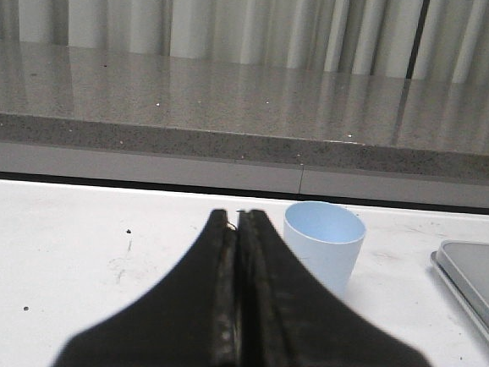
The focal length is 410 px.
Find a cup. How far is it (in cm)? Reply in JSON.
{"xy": [325, 244], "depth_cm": 35.6}
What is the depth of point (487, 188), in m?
0.608
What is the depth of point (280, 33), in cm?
118.1
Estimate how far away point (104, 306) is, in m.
0.369
